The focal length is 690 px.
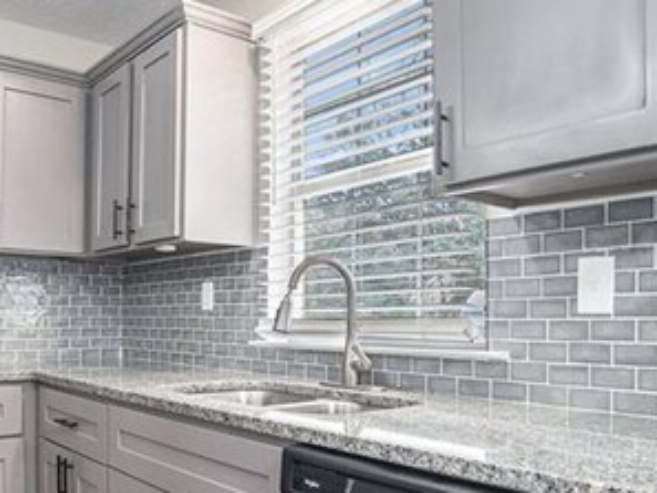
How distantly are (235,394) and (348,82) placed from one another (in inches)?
41.7

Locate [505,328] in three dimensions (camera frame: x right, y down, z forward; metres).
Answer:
(0.43, 0.21, 1.70)

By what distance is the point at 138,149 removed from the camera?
2.64 metres

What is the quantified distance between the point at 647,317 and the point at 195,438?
3.41ft

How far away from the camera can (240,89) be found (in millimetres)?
2542

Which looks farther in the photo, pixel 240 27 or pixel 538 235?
pixel 240 27

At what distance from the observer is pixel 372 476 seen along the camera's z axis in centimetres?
110

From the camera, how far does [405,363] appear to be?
192cm

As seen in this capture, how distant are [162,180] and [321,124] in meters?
0.61

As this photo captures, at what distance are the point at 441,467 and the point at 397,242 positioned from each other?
110 centimetres

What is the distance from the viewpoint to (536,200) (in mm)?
1616

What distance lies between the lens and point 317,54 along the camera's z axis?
7.83ft

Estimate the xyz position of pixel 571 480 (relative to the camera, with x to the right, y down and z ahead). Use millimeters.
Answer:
(306, 297, 854)

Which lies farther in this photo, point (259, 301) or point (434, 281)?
point (259, 301)

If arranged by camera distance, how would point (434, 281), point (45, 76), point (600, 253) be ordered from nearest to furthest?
point (600, 253) → point (434, 281) → point (45, 76)

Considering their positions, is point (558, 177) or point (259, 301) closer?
point (558, 177)

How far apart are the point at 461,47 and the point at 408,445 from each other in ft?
2.66

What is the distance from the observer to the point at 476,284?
1790 mm

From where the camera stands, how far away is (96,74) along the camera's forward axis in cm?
299

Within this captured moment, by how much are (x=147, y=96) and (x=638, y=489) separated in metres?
2.24

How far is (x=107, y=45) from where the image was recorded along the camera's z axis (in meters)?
3.50

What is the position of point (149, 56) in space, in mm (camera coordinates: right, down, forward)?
(-665, -689, 2595)

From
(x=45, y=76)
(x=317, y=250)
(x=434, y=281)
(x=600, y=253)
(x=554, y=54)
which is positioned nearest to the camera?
(x=554, y=54)
